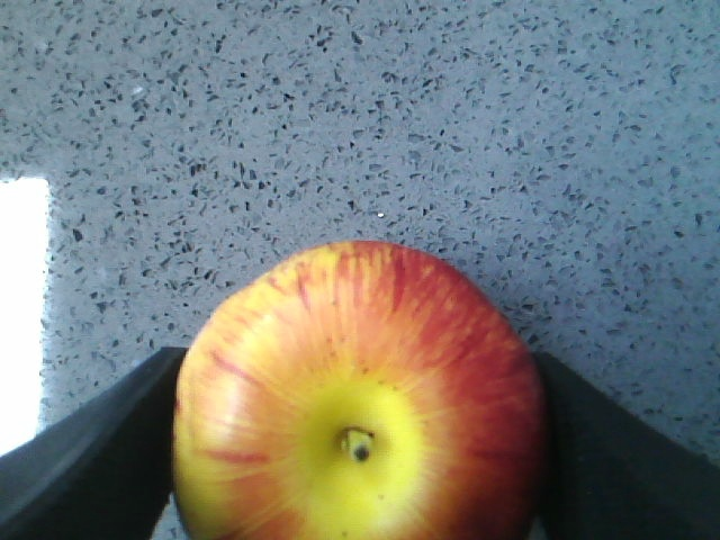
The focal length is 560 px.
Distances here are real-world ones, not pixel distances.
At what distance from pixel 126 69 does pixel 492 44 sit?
10.8 cm

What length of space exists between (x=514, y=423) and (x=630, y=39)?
134 mm

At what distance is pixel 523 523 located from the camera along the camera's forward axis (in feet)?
0.299

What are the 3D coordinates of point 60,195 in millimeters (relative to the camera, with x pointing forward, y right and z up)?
(157, -84, 16)

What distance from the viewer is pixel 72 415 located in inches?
3.57

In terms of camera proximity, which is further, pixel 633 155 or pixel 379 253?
pixel 633 155

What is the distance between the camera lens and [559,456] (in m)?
0.095

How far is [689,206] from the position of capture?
0.161 m

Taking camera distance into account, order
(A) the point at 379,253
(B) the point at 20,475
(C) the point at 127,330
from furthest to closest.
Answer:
1. (C) the point at 127,330
2. (A) the point at 379,253
3. (B) the point at 20,475

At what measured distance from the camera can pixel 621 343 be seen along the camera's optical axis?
6.11 inches

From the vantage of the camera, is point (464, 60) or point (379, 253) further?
point (464, 60)

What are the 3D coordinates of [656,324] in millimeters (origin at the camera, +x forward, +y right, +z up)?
(156, 83, -20)

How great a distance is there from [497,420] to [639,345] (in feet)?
0.289

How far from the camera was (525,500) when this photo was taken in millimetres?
91

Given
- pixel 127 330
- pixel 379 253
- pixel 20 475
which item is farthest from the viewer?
pixel 127 330

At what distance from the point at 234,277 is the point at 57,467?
0.082m

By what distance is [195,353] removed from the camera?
0.315 feet

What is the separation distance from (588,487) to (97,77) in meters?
0.161

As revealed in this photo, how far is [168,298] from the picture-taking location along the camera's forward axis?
154 mm

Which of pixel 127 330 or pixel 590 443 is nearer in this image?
pixel 590 443

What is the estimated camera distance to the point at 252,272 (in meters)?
0.155

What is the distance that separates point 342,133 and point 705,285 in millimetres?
112

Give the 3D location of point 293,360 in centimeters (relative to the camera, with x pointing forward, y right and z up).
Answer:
(8.9, -1.0, -1.7)
